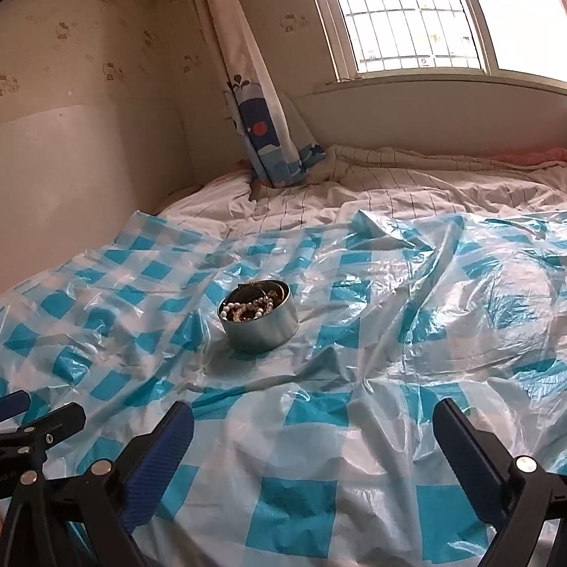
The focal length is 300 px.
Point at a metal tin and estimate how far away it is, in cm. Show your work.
Pixel: (262, 334)
Edge pixels: (223, 327), (294, 305)
Span in the image = sqrt((294 - 223)**2 + (327 - 305)**2) = 74 px
Real span ~ 9.1 cm
Depth = focal length * real span / span in the image = 300 * 9.1 / 74 = 36.9 cm
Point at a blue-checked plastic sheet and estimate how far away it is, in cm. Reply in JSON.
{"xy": [315, 501], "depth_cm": 17.1}
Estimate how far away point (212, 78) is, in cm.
96.0
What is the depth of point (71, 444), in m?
0.246
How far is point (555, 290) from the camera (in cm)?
28.8
